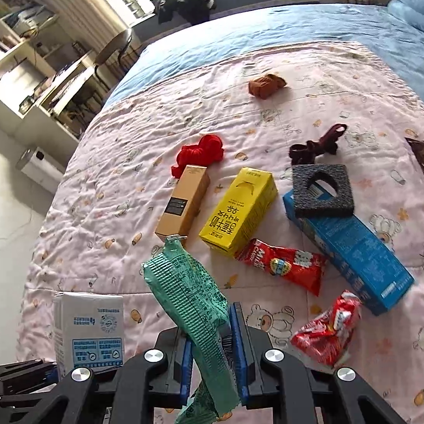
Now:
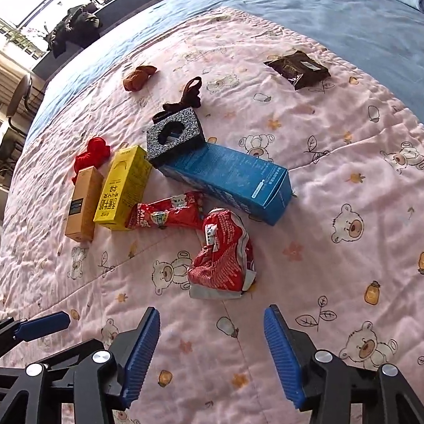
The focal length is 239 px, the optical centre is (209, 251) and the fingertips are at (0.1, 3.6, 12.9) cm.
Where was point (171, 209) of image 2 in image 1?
[294, 263]
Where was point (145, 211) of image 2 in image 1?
[264, 252]
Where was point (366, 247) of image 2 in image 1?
out of view
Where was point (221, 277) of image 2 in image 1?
[325, 352]
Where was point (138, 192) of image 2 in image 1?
[256, 223]
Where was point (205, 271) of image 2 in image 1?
[313, 343]
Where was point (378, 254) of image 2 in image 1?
out of view
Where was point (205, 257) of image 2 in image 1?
[323, 333]
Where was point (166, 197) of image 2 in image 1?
[289, 245]
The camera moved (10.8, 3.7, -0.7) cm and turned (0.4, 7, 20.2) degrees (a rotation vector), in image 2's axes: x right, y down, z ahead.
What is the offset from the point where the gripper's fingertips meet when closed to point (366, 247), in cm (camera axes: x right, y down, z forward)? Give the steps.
In image 1: out of view, so can't triangulate
Estimated depth ≈ 19.6 cm
Right of the camera ≈ 15.3 cm
Down from the camera ≈ -0.4 cm
From the fingertips = (right, down, depth) − fingertips = (15.3, -0.4, 19.6) − (0.1, 3.6, 12.9) = (15.2, -4.0, 6.7) cm
Between the fingers? no
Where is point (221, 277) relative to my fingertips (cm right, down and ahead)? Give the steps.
In image 1: (325, 352)
Lens distortion: too large to triangulate
Estimated depth ≈ 21.9 cm
Right of the camera = (x − centre x) × depth / focal length = (221 − 209) × 21.9 / 239 = 1.1 cm
Down from the camera = (y − centre y) × depth / focal length = (277 − 251) × 21.9 / 239 = 2.4 cm
From the fingertips = (right, down, depth) − fingertips = (1.1, 2.4, 21.9) − (0.1, 3.6, 12.9) = (1.0, -1.2, 9.0) cm
Between the fingers? no
